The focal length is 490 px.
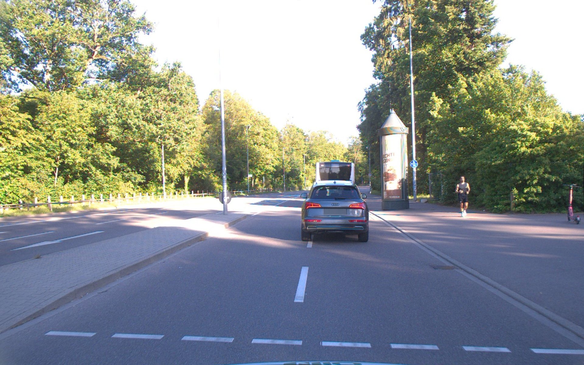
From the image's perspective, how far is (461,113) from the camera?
2828 cm

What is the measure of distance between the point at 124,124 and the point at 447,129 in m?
34.2

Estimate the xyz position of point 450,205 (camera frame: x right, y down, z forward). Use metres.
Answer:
(9.38, 1.51, 29.96)

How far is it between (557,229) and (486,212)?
837 cm

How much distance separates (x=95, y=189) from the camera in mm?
46978

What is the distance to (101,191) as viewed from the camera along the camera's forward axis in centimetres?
4851

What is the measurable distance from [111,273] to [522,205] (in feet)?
59.3

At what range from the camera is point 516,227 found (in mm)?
15708

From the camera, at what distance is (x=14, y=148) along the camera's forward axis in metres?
35.9

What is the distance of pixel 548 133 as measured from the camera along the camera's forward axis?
2107cm

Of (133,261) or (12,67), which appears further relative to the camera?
(12,67)

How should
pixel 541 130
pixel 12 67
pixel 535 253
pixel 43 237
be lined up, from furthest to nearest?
pixel 12 67 > pixel 541 130 > pixel 43 237 > pixel 535 253

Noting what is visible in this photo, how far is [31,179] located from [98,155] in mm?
7435

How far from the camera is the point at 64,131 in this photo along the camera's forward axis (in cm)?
4152

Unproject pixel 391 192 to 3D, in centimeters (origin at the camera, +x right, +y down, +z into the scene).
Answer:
(527, 68, 2745)

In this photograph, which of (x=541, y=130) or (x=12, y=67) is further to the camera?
(x=12, y=67)

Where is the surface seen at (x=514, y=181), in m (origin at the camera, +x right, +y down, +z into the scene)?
(9.41, 0.09, 21.23)

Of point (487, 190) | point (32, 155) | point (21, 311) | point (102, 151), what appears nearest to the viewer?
point (21, 311)

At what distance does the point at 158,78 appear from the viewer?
181 feet

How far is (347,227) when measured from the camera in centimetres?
1252

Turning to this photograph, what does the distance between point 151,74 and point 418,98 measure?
29890 mm

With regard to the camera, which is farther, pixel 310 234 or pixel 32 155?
pixel 32 155

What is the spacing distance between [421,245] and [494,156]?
434 inches
